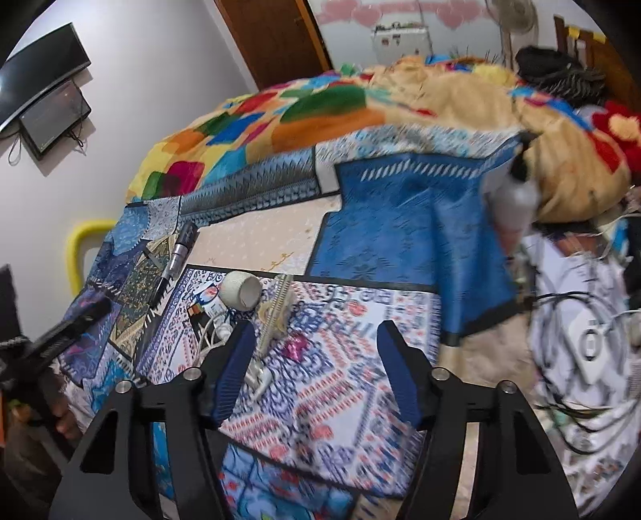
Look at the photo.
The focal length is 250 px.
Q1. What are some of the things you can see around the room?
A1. Patchwork bedding, cables, a wall-mounted screen, a door, a fan, a yellow chair part

Q2. Which of point [343, 471] and point [127, 308] is the camera farther from?
A2. Point [127, 308]

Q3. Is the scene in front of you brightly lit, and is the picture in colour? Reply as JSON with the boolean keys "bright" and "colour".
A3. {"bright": true, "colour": true}

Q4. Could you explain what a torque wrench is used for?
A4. It tightens bolts or nuts to a specific, controlled torque.

Q5. Between the point at [208, 298] and the pale comb-like strip at [275, 315], which is further from where the shot was taken?
A5. The point at [208, 298]

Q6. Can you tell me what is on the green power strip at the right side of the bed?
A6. The boxy device with cables on the right is white, not green.

Q7. Can you tell how far the pink scrap at [295, 346] is from the camera? (Unit: metres) Roughly is fine.
A7. 0.20 m

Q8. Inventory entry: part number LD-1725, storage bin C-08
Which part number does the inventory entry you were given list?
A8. LD-1725

